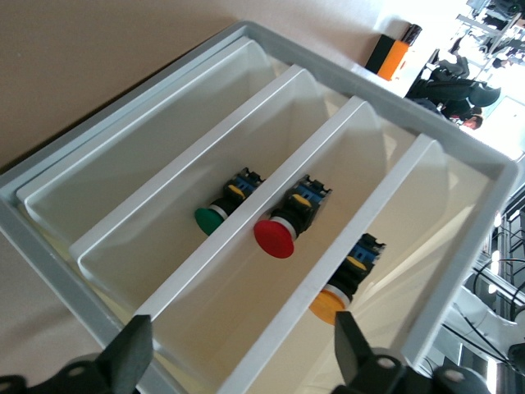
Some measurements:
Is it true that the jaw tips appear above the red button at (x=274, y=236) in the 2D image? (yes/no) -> No.
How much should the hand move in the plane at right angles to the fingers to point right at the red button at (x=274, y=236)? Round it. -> About 1 inch to the right and 1 inch up.
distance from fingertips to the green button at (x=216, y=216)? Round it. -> approx 4 inches
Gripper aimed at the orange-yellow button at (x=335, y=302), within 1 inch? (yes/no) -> No
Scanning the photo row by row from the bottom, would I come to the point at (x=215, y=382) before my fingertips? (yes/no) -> Yes.
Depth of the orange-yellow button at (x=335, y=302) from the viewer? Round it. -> Maybe 9 inches.
